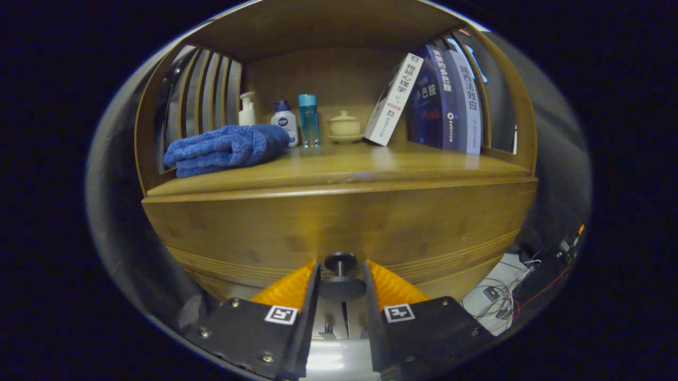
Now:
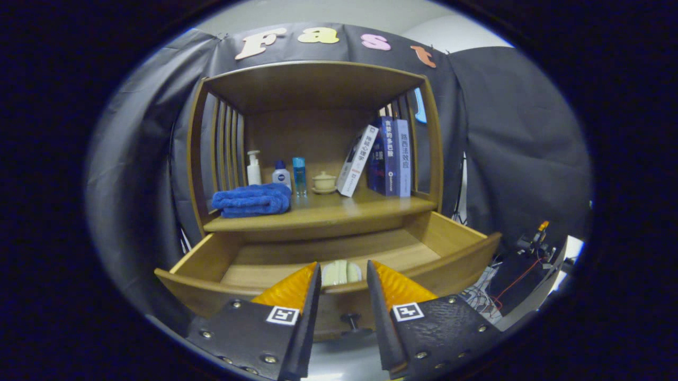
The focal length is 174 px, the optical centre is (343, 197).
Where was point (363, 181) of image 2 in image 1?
[403, 132]
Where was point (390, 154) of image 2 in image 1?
[447, 88]
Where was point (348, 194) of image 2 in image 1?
[382, 142]
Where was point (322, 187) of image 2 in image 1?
[342, 132]
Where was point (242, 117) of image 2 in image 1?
[239, 65]
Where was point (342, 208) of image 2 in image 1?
[369, 159]
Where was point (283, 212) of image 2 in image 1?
[257, 163]
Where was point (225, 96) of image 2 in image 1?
[211, 44]
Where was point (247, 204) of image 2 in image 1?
[198, 152]
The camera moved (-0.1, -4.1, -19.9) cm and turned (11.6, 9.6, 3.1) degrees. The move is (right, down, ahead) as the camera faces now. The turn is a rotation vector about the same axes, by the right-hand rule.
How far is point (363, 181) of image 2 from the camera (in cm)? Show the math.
Match in image 1: (403, 132)
Lens distortion: too large to triangulate
Depth: about 66.9 cm
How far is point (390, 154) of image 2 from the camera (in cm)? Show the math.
Match in image 1: (447, 88)
Lens distortion: too large to triangulate
Depth: about 46.9 cm
